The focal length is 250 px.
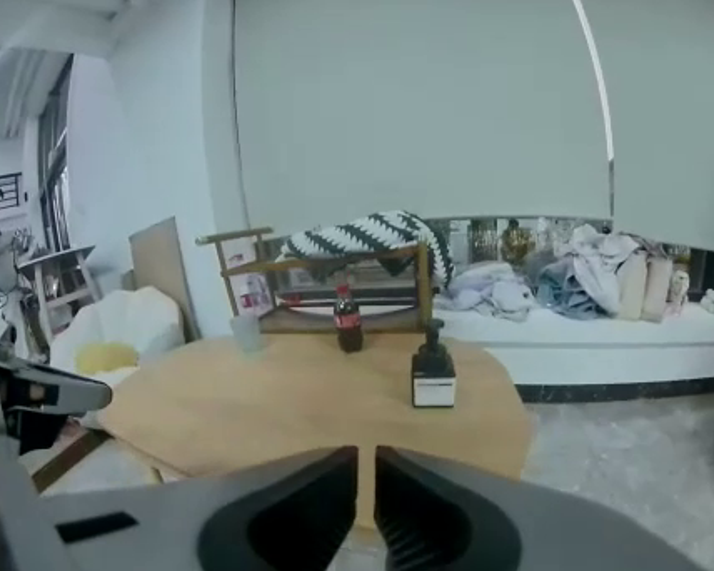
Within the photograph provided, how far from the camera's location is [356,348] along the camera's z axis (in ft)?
1.94

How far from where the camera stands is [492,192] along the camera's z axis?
3.030 feet

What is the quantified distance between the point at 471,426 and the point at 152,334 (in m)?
1.60

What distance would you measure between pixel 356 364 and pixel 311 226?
33.93 inches

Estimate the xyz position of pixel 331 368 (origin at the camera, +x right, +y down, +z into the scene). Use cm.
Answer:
(-5.9, 18.0, 53.3)

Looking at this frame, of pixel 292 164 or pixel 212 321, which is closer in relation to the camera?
pixel 292 164

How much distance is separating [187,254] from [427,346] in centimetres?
143.3

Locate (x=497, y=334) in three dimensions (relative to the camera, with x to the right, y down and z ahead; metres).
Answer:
(0.529, 0.173, 0.852)

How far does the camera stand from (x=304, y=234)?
2.293ft

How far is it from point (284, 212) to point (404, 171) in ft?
2.02

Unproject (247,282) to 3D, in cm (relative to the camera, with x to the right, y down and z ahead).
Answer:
(-56.1, -2.2, 125.8)

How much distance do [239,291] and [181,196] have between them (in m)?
0.62

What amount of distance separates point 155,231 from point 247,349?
1.29 metres

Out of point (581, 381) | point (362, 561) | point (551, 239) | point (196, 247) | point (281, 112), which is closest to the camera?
point (362, 561)

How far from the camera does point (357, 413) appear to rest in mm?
375

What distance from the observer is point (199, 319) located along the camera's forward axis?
4.558 ft

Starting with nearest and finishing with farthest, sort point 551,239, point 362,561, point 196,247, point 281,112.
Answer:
point 362,561, point 551,239, point 281,112, point 196,247

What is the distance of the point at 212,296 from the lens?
1296 millimetres

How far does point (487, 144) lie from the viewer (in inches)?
34.87

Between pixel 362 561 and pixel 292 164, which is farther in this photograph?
pixel 292 164

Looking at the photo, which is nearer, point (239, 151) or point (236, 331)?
point (236, 331)

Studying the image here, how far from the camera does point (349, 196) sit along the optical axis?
44.39 inches

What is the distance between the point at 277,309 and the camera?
3.621ft
